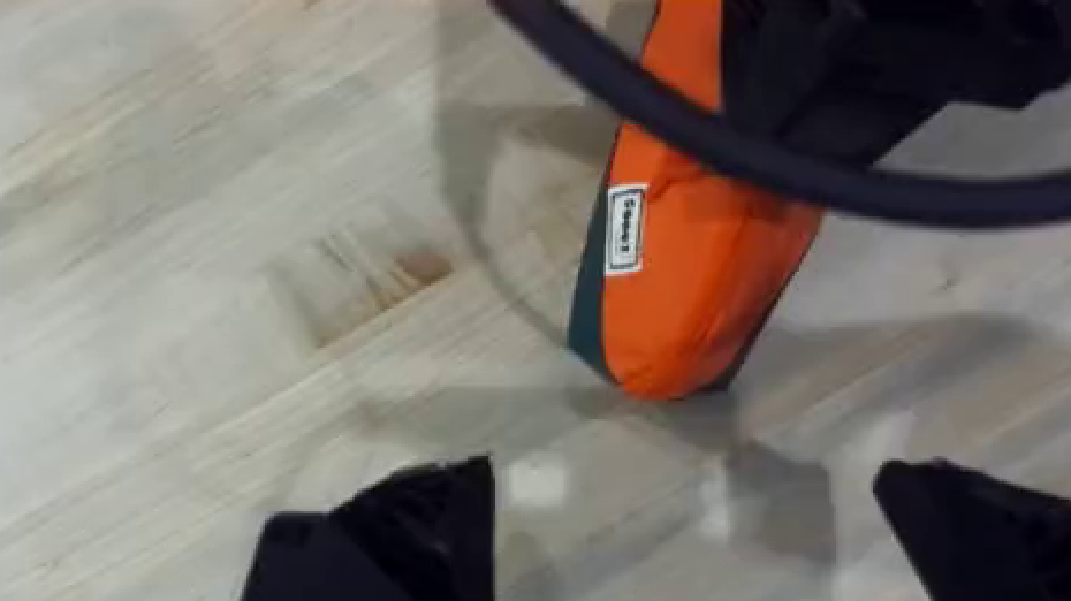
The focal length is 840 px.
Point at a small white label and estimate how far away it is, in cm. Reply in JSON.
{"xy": [625, 194], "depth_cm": 34.8}
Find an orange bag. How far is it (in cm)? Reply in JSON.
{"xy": [696, 238], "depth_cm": 31.0}
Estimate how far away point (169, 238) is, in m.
0.391
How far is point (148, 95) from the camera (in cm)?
39.6
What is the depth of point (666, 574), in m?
0.381
